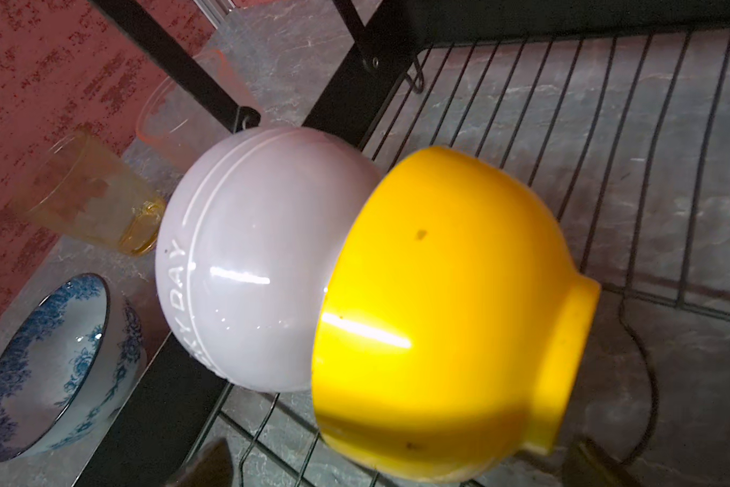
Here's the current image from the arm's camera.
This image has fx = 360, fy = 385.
In which direction, left or right, would the blue-white patterned bowl near (72, 361) travel across the frame if it were taken away from the middle?
left
Would taping a card over the left half of the image leave the blue-white patterned bowl near (72, 361) mostly uncovered?
no
